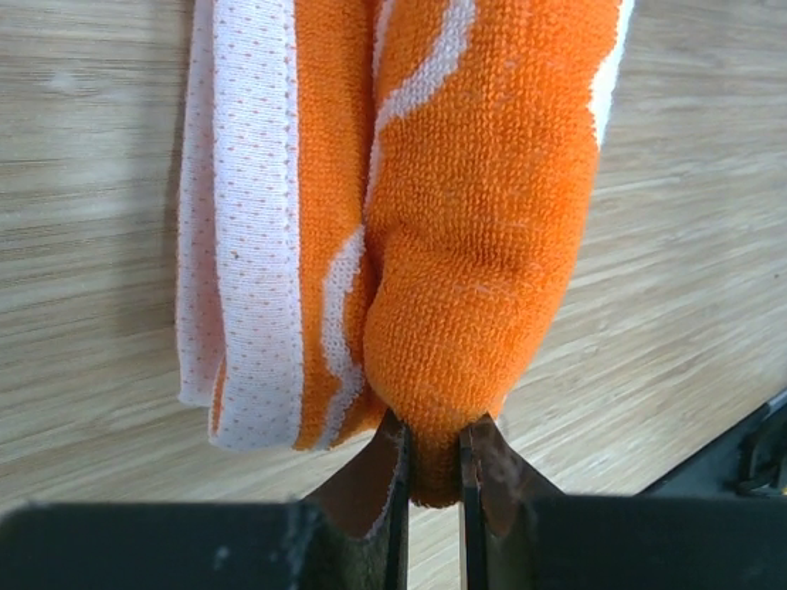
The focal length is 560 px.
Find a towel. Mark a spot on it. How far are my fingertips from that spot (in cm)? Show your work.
Where the fingertips would meet: at (441, 411), depth ≈ 14.9 cm
Towel: at (390, 155), depth ≈ 11.6 cm
Forward = object depth - fingertip depth = 11.6 - 14.9 = -3.3 cm
Right of the fingertips ≈ -1.0 cm
Down from the fingertips ≈ -5.7 cm
Straight-line distance = √(forward² + right² + down²) = √((-3.3)² + (-1.0)² + (-5.7)²) = 6.7 cm
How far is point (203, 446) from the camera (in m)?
0.146
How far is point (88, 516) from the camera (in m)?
0.034
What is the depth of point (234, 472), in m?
0.153
